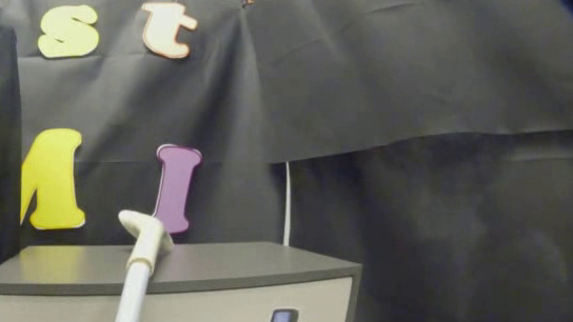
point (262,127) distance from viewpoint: 45 inches
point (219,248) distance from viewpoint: 25 inches
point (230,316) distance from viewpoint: 15 inches
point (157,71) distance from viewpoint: 39 inches
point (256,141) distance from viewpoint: 45 inches
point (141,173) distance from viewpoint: 36 inches
